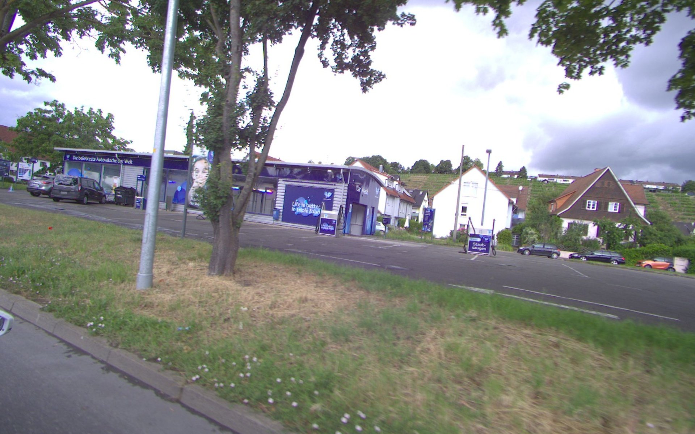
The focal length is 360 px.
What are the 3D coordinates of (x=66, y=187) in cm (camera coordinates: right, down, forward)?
(-1833, -245, 2316)

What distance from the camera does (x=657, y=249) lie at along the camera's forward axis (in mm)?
36583

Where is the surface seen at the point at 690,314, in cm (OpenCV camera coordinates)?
(707, 176, 739)

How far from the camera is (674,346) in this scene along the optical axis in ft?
13.3

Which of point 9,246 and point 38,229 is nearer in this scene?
point 9,246

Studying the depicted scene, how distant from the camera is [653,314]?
6933mm

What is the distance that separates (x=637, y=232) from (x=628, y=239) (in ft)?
4.59

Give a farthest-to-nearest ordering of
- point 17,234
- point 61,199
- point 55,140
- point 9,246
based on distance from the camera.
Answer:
point 55,140 > point 61,199 > point 17,234 > point 9,246

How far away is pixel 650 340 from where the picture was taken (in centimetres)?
420

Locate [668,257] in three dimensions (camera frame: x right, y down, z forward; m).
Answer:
(35.16, 3.24, 39.27)

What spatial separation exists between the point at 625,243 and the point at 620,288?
35.2m

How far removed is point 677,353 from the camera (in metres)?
3.88

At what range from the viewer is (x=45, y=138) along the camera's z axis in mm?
38869

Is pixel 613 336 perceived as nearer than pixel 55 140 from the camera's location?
Yes

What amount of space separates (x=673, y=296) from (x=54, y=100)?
5418 cm

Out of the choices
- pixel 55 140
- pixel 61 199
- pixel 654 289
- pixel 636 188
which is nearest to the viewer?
pixel 654 289

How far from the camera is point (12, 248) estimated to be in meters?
6.55

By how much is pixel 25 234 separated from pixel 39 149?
40.3m

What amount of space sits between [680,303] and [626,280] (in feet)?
17.1

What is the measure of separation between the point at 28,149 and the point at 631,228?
68592 mm

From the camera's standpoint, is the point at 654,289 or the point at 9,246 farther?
the point at 654,289

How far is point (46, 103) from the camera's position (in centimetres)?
3998

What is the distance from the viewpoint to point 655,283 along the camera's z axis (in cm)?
1366
